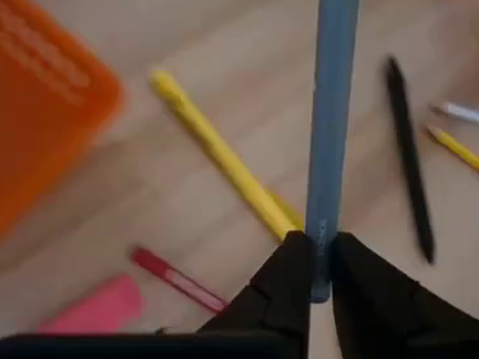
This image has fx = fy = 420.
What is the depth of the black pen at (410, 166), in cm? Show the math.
True size ≈ 14.2 cm
Endpoints: (390, 57), (429, 262)
Size in the image = sqrt((429 - 390)^2 + (262 - 57)^2) = 209 px
Depth = focal length * true size / size in the image = 420 * 14.2 / 209 = 28.5 cm
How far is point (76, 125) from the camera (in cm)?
18.9
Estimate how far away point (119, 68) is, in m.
0.204
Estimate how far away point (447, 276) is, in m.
0.303
